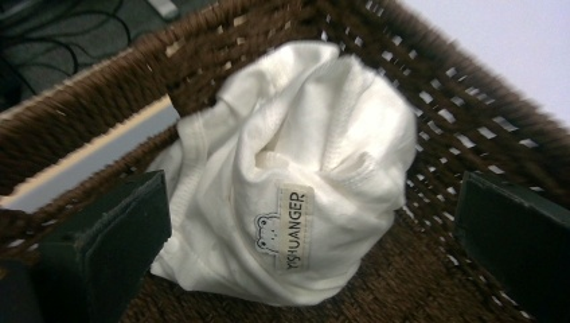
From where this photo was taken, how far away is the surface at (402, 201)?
0.124m

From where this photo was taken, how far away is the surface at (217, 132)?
0.138m

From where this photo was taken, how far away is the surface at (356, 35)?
0.138m

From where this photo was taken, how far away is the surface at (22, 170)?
0.106m

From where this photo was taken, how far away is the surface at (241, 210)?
0.115m

